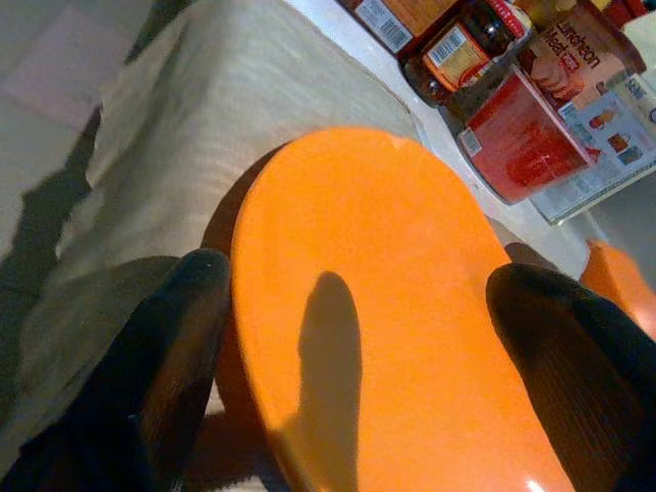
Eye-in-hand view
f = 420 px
Input: Please give distance of pixel <248, 330> from pixel <332, 44>.
A. 0.541 m
B. 0.264 m
Output: B
Input: Please give distance of pixel <631, 395> from pixel <432, 173>.
A. 0.198 m
B. 0.361 m
Output: A
Input: Please give distance of pixel <330, 140> from pixel <440, 174>.
A. 0.088 m
B. 0.171 m
C. 0.046 m
Output: A
Input: From where this photo was taken, how far away is pixel <382, 230>?
A. 0.196 m
B. 0.050 m
C. 0.025 m
D. 0.099 m
Output: A
Input: please estimate depth for pixel <631, 395>
A. 0.061 m
B. 0.009 m
C. 0.018 m
D. 0.033 m
Output: A
